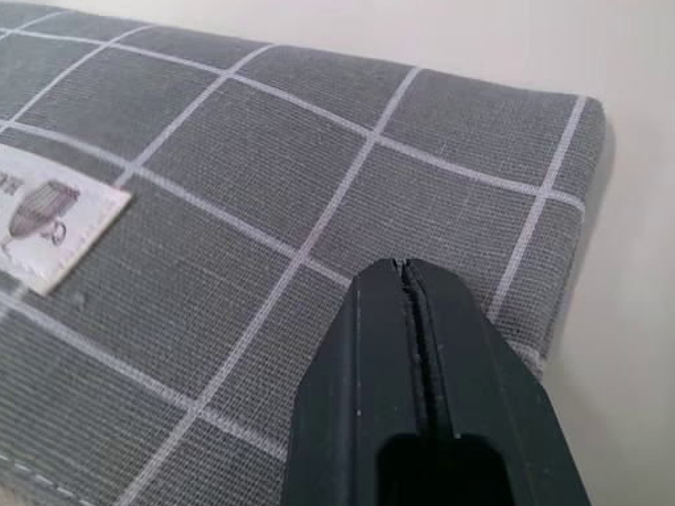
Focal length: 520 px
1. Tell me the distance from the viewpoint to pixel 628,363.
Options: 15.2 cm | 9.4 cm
9.4 cm
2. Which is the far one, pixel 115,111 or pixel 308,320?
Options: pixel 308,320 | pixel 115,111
pixel 115,111
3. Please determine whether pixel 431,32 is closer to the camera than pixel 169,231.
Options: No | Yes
No
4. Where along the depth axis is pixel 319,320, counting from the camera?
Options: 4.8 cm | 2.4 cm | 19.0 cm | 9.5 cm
9.5 cm
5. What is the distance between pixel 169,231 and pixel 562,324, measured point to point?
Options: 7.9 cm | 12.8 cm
7.9 cm
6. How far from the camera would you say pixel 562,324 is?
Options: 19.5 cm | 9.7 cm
9.7 cm
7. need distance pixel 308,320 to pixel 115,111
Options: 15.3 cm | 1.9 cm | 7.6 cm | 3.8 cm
7.6 cm
